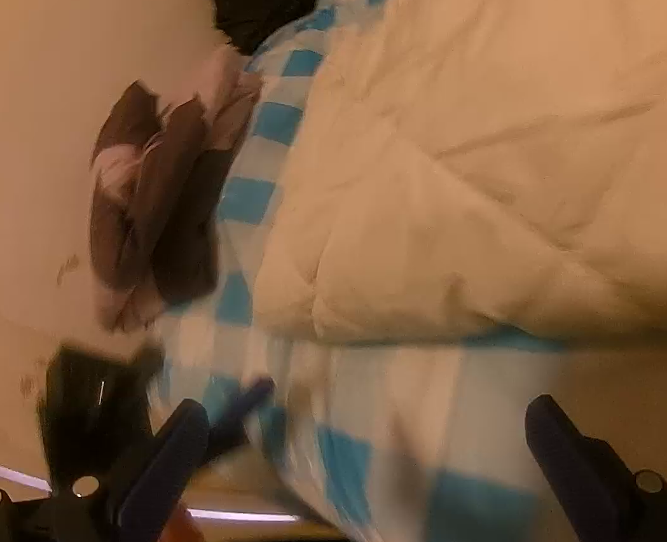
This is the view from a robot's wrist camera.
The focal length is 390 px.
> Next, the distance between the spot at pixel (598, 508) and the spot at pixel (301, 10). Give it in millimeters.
829
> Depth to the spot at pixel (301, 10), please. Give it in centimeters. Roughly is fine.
65
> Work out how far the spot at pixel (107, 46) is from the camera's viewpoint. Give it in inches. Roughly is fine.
25
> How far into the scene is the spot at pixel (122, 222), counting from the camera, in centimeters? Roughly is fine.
36
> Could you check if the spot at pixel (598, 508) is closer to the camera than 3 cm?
No
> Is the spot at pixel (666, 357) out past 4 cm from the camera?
Yes
